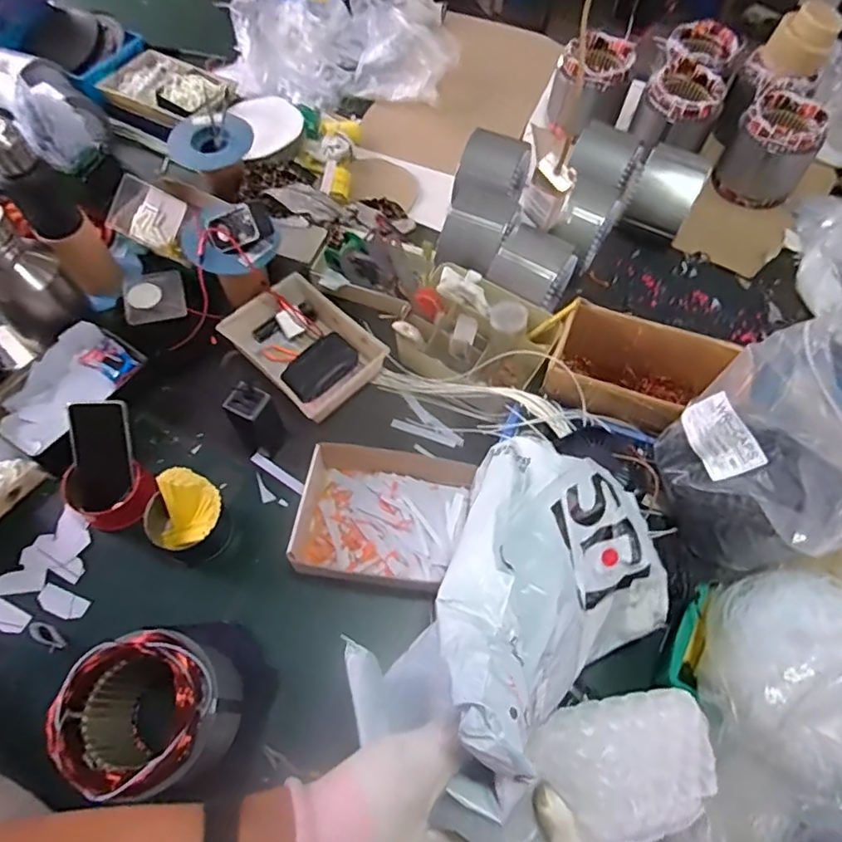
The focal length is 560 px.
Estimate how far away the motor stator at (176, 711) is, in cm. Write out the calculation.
Opposite edges: (45, 716), (242, 716)
Physical size ≈ 21.9 cm
Size in pixels = 242 − 45 = 197 px
Depth = focal length × physical size / size in pixels = 560 × 21.9 / 197 = 62.3 cm
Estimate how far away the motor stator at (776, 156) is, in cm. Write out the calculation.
Opposite edges: (800, 95), (741, 206)
Physical size ≈ 25.0 cm
Size in pixels = √((800 − 741)² + (206 − 95)²) = 126 px
Depth = focal length × physical size / size in pixels = 560 × 25.0 / 126 = 111.1 cm
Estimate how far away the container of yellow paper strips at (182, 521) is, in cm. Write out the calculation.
Opposite edges: (187, 468), (188, 563)
Physical size ≈ 13.1 cm
Size in pixels = √((188 − 187)² + (563 − 468)²) = 95 px
Depth = focal length × physical size / size in pixels = 560 × 13.1 / 95 = 77.2 cm
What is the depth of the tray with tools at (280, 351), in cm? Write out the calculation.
Opposite edges: (255, 297), (356, 393)
Physical size ≈ 23.4 cm
Size in pixels = √((356 − 255)² + (393 − 297)²) = 139 px
Depth = focal length × physical size / size in pixels = 560 × 23.4 / 139 = 94.3 cm
